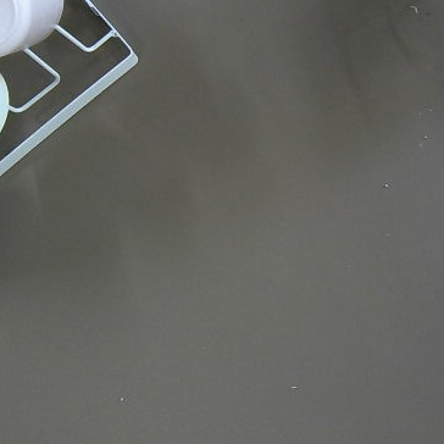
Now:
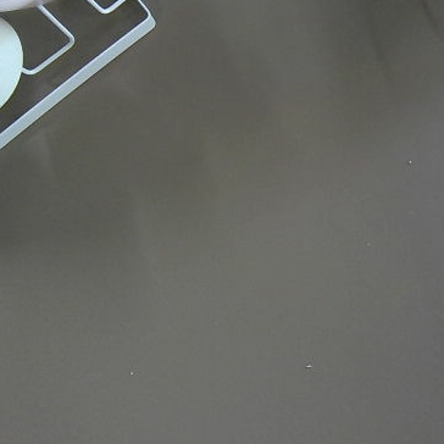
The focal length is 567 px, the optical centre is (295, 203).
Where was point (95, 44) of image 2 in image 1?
[80, 81]
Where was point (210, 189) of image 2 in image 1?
[194, 218]
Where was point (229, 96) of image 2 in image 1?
[211, 128]
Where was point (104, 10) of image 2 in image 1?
[87, 48]
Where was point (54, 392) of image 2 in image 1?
[46, 420]
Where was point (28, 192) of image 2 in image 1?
[18, 225]
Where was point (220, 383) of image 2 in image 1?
[207, 407]
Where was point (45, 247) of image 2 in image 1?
[35, 278]
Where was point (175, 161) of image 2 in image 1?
[159, 192]
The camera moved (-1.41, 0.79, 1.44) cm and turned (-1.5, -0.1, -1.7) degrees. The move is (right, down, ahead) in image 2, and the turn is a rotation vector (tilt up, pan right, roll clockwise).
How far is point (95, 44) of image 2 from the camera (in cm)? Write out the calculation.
Same point in image 1: (80, 81)
Lens distortion: small
Without the rotation = (80, 81) rotated by (1.5, 0.1, 1.7) degrees = (84, 59)
Parallax in y = 59 - 44 = 15 px
Pixels from centre = 59 - 203 = -144 px
Depth = (focal length * move down - pixels from centre * move ahead) / parallax = (567 * 0.79 - (-144) * 1.44) / 15 = (447.93 - (-207.36)) / 15 = 655.29 / 15 = 43.7 cm
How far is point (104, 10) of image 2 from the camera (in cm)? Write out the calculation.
Same point in image 1: (87, 48)
Lens distortion: small
Without the rotation = (87, 48) rotated by (1.5, 0.1, 1.7) degrees = (91, 26)
Parallax in y = 26 - 10 = 16 px
Pixels from centre = 26 - 203 = -177 px
Depth = (focal length * move down - pixels from centre * move ahead) / parallax = (567 * 0.79 - (-177) * 1.44) / 16 = (447.93 - (-254.88)) / 16 = 702.81 / 16 = 43.9 cm
